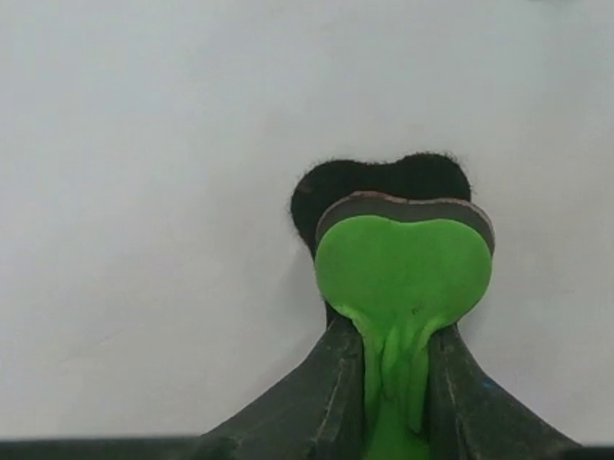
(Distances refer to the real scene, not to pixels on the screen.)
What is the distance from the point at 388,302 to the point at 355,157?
0.111ft

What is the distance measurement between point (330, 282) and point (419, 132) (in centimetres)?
3.8

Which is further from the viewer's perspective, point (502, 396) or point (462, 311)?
point (462, 311)

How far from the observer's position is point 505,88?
130mm

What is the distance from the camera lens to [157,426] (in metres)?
0.191

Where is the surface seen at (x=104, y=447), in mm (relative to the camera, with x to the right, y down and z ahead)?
(-11, 12, 36)

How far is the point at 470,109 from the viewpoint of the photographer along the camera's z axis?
13.1 centimetres

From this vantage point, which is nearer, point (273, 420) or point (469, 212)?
point (273, 420)

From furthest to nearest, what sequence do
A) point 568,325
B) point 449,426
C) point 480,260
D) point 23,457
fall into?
point 568,325 > point 480,260 > point 449,426 > point 23,457

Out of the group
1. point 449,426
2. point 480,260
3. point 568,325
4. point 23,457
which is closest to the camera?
point 23,457

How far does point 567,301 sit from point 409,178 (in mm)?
54

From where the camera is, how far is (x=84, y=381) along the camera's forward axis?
19.4cm

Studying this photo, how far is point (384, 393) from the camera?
0.405 feet

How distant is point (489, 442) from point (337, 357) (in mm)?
44

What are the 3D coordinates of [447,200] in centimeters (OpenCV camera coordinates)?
(3.2, -0.7, 13.6)

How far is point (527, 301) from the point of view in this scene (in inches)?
5.92

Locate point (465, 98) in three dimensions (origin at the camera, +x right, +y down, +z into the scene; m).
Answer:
(0.034, -0.028, 0.131)

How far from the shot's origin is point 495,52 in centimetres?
12.7

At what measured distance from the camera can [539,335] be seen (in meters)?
0.155

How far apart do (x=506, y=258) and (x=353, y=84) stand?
55 mm

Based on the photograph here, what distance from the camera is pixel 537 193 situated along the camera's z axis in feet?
0.456

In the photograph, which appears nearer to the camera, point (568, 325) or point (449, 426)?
point (449, 426)
